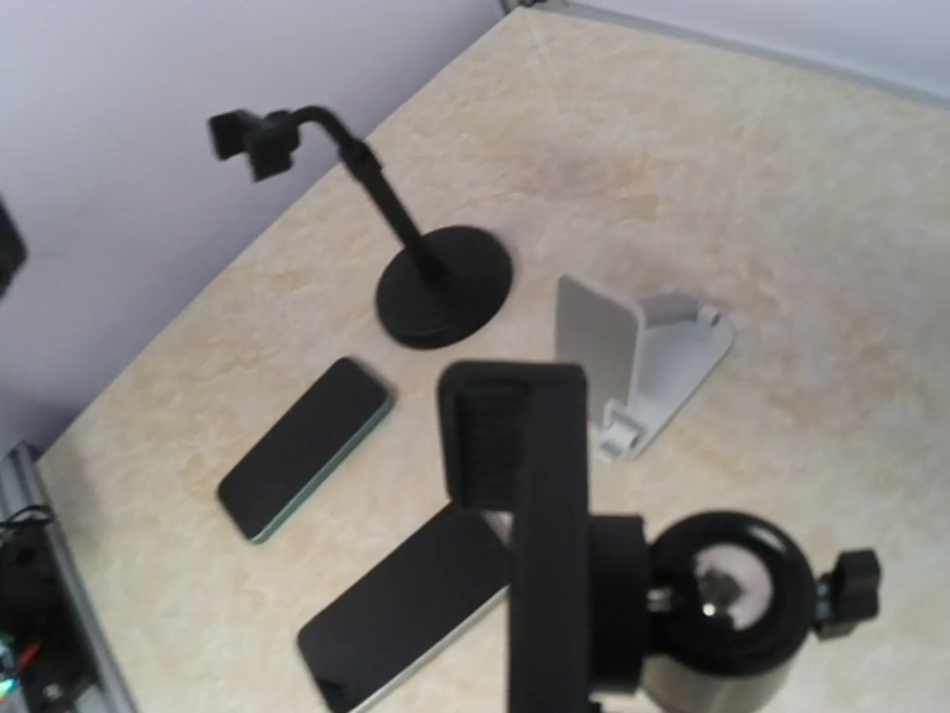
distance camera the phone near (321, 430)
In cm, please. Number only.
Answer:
54.2
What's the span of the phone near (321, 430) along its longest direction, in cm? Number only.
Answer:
14.5
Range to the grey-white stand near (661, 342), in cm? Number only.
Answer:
47.9
